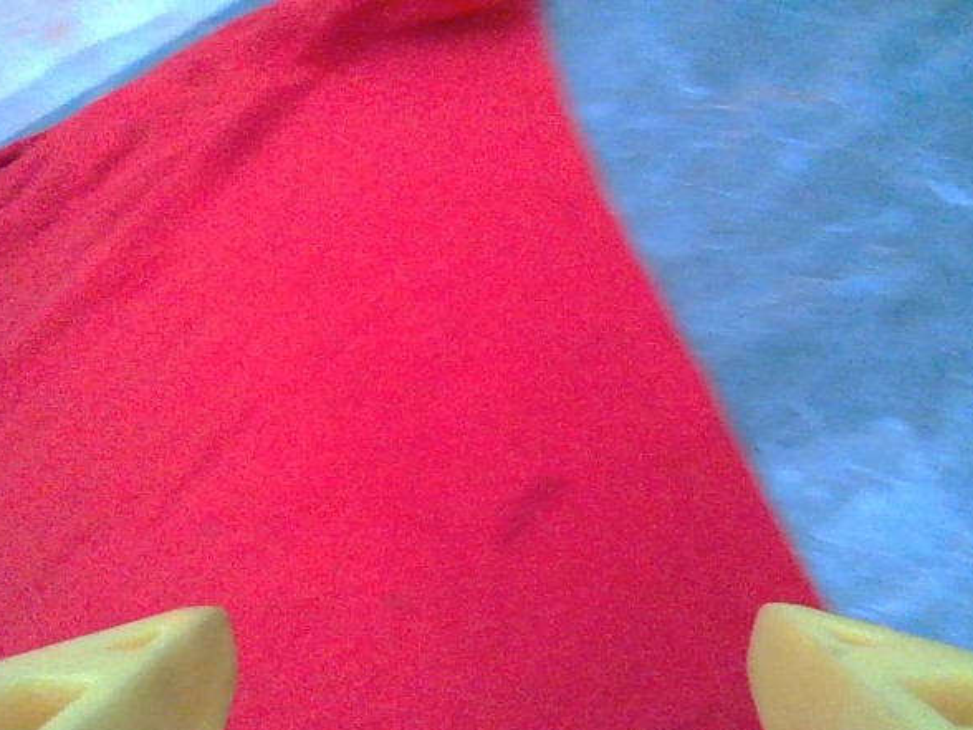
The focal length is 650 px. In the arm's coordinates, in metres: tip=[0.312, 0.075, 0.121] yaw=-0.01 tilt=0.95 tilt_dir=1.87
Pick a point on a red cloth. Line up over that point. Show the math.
Red cloth: pixel (321, 360)
Where the gripper would land: (637, 663)
Offset right in the image ≈ -0.117 m
Offset up in the image ≈ 0.118 m
Image right, in the arm's axes = (cos(yaw), sin(yaw)) = (cos(-0.01), sin(-0.01)) = (1.000, -0.010)
Image up, in the arm's axes = (-sin(yaw), cos(yaw)) = (0.010, 1.000)
Move = offset right · image right + offset up · image up = -0.117 · (1.000, -0.010) + 0.118 · (0.010, 1.000) = (-0.116, 0.119) m
Target = tip + move = (0.312, 0.075) + (-0.116, 0.119) = (0.196, 0.194) m
Length of the move = √((-0.116)² + 0.119²) = 0.166 m
Lined up before the move (within 0.02 m)? 0.166 ≥ 0.02, so no
